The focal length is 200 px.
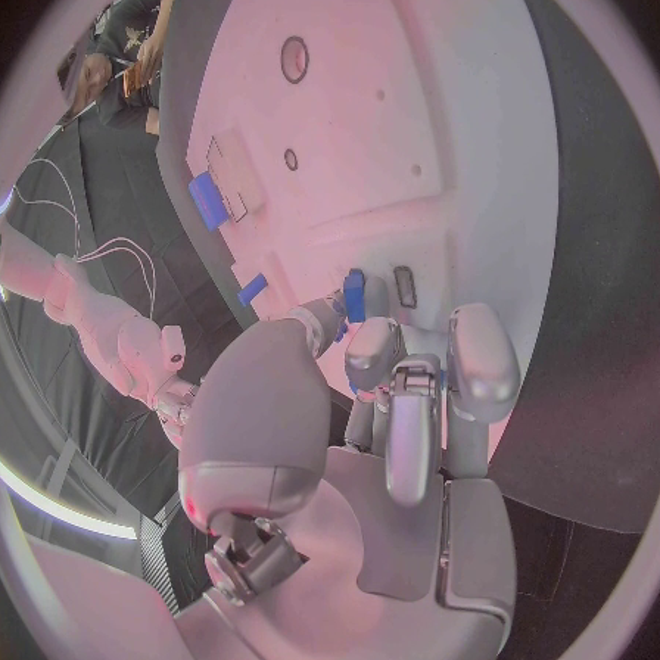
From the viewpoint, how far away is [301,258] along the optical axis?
0.18 meters

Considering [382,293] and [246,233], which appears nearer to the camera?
[382,293]

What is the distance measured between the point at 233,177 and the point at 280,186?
1.94 inches

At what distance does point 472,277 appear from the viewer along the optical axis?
0.09m

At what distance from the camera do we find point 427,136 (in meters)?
0.06

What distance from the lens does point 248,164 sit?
0.15 meters

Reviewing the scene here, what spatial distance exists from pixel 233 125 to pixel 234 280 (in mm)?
311

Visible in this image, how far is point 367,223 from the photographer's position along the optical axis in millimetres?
112

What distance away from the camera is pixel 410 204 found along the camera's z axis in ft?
0.29

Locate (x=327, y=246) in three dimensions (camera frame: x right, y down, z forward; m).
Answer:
(-0.002, -0.050, 0.145)

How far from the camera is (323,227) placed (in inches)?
5.47

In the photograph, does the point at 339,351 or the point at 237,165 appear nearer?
the point at 237,165

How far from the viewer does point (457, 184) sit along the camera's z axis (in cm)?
6.7

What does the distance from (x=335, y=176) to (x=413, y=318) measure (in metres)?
0.09

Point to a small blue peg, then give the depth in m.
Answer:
(355,295), 0.121 m

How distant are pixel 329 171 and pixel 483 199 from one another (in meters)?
0.08

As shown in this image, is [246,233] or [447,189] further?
[246,233]

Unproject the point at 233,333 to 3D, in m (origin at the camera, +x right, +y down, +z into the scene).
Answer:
(-0.581, 0.015, 1.134)
